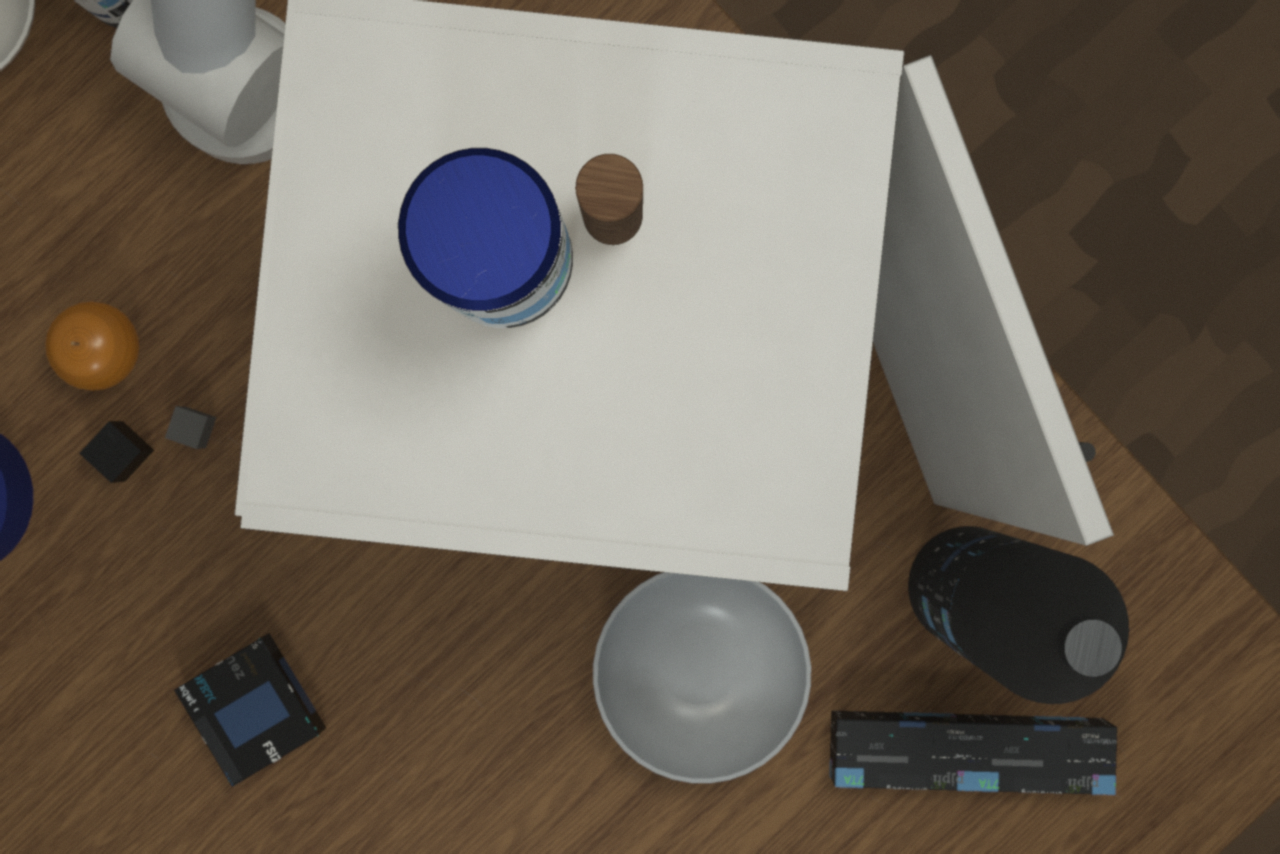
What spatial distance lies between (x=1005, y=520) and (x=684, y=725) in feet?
1.065

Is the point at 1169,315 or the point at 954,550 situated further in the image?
the point at 1169,315

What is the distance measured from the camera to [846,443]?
0.743m

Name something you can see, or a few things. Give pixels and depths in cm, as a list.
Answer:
- block [116,451]: 109.8 cm

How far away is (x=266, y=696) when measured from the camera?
1.102 meters

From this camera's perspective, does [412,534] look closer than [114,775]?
Yes

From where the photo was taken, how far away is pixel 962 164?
2.437ft

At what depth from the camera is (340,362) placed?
743mm

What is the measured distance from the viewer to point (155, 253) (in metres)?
1.129

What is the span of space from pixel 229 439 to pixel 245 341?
0.072m

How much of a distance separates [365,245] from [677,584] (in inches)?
17.46

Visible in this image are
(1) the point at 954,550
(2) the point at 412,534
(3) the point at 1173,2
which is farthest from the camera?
(3) the point at 1173,2

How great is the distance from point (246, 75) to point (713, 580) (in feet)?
1.525

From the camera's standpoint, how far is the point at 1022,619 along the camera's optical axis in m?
0.866

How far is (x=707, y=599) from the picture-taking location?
1.120 metres

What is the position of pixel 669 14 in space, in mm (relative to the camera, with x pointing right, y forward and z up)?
(21, 1129, 300)

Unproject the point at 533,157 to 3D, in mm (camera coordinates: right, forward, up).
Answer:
(-51, 743, 129)

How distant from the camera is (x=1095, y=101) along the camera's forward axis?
1914 mm
